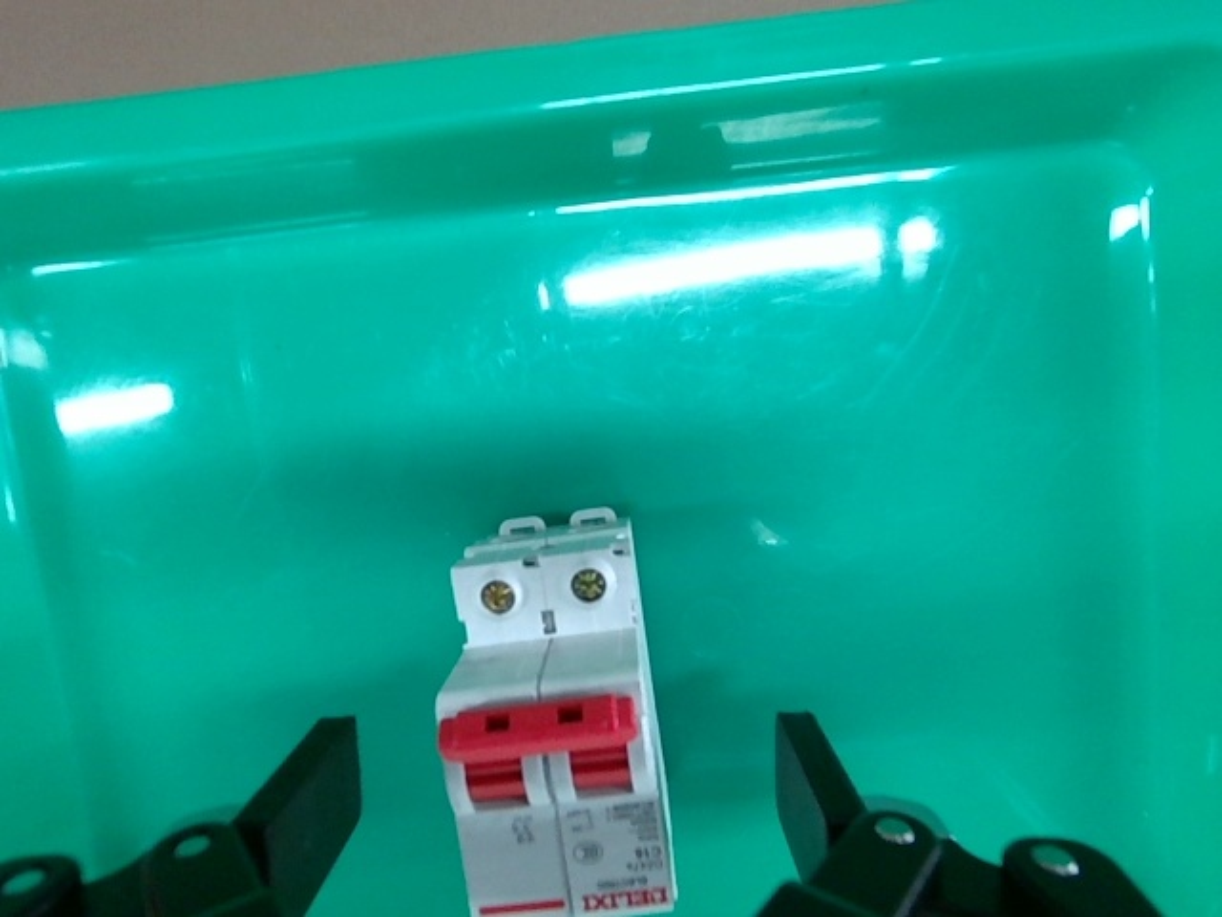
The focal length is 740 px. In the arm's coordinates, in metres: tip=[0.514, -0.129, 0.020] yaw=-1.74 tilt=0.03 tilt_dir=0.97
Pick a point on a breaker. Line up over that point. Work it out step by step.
Breaker: at (552, 738)
Spot straight below the gripper: (567, 730)
Gap right in the picture ≈ 0.001 m
Gap up in the picture ≈ 0.017 m
Picture right, in the arm's axes = (cos(yaw), sin(yaw)) = (cos(-1.74), sin(-1.74)) = (-0.168, -0.986)
Picture up, in the arm's axes = (-sin(yaw), cos(yaw)) = (0.986, -0.168)
Move = gap right * picture right + gap up * picture up = 0.001 * (-0.168, -0.986) + 0.017 * (0.986, -0.168) = (0.017, -0.004) m
Goal = tip + move = (0.514, -0.129) + (0.017, -0.004) = (0.531, -0.133) m
Length of the move = sqrt(0.017^2 + (-0.004)^2) = 0.017 m
Lined up before the move (within 0.02 m)? 0.017 < 0.02, so yes
